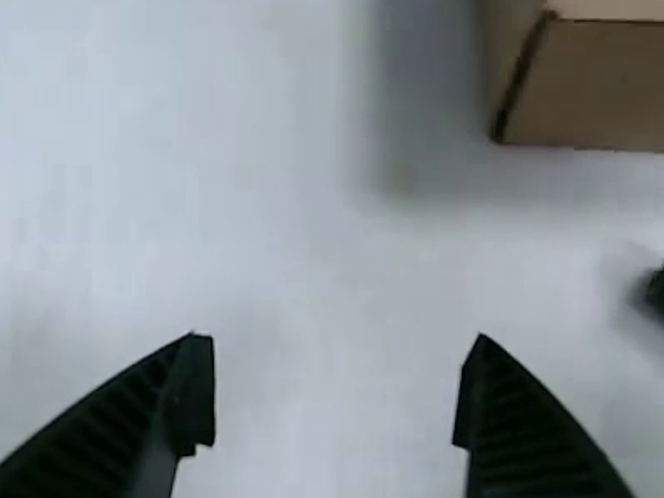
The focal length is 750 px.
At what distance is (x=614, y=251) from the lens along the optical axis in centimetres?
20.5

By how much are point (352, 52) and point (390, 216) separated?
5.7 centimetres

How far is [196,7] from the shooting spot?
0.24 m

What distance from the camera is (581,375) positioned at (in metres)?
0.19

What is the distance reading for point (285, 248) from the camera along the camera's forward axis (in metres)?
0.20

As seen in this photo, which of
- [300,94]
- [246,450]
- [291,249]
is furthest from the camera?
[300,94]

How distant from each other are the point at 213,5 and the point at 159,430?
16.7cm

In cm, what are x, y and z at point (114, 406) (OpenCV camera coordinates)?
(-3.2, 2.3, 10.9)

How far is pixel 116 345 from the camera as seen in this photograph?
186mm

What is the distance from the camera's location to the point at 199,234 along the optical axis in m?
0.20

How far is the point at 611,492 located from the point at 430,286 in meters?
0.11

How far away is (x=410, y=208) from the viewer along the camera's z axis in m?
0.21

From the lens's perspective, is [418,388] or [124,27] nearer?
[418,388]

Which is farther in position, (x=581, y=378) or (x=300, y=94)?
(x=300, y=94)

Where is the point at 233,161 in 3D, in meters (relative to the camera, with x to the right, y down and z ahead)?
(-0.028, -0.025, 0.212)

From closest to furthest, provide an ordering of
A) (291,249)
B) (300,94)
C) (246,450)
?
(246,450), (291,249), (300,94)

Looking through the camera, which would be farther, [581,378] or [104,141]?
[104,141]

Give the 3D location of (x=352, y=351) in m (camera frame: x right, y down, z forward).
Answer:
(0.005, 0.026, 0.189)

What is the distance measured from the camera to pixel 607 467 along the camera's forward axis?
0.325 ft

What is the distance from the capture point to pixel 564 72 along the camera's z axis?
0.18m

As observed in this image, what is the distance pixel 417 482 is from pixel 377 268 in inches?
2.13

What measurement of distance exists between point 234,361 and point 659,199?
0.12 meters

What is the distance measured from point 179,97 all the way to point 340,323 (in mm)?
84
